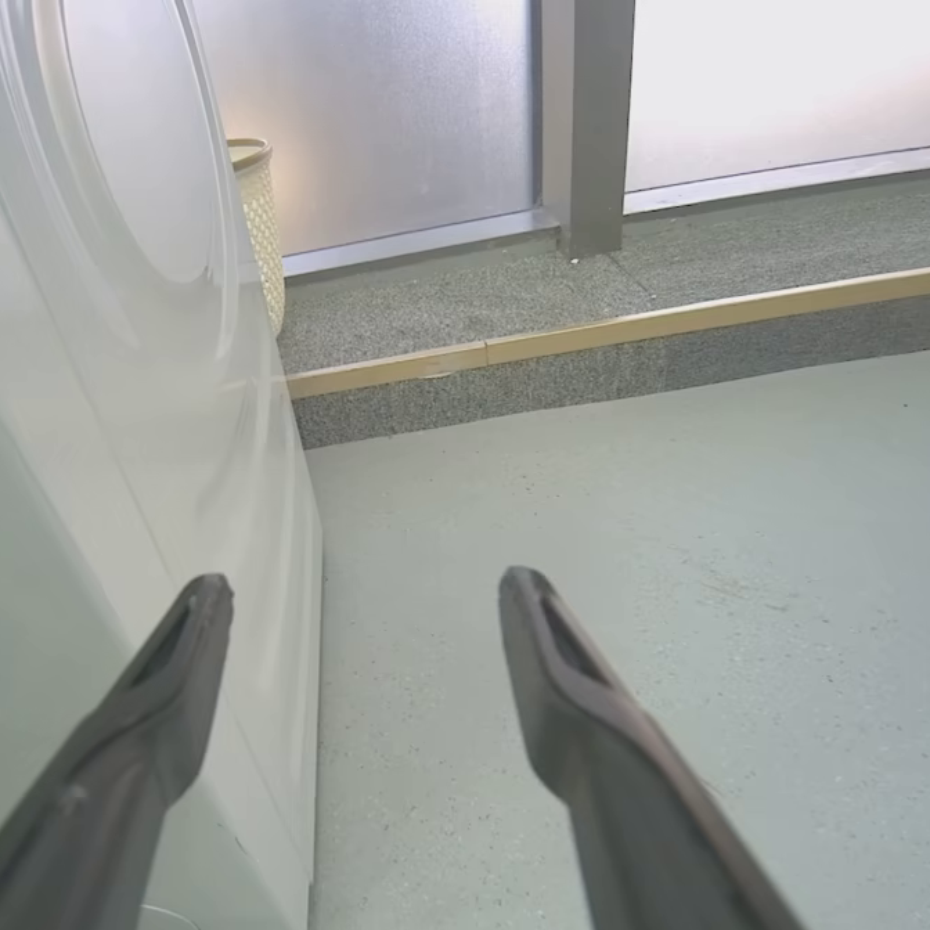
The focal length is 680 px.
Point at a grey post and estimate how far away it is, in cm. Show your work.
Location: (593, 168)
Opposite edges: (540, 129), (627, 129)
Apparent size = 627 - 540 = 87 px
Physical size: about 12.6 cm
Distance = focal length * physical size / apparent size = 680 * 12.6 / 87 = 98.5 cm
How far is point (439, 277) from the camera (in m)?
1.088
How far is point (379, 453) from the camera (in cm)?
95.7
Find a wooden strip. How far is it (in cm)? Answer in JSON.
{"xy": [439, 361], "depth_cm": 91.9}
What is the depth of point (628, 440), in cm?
89.9
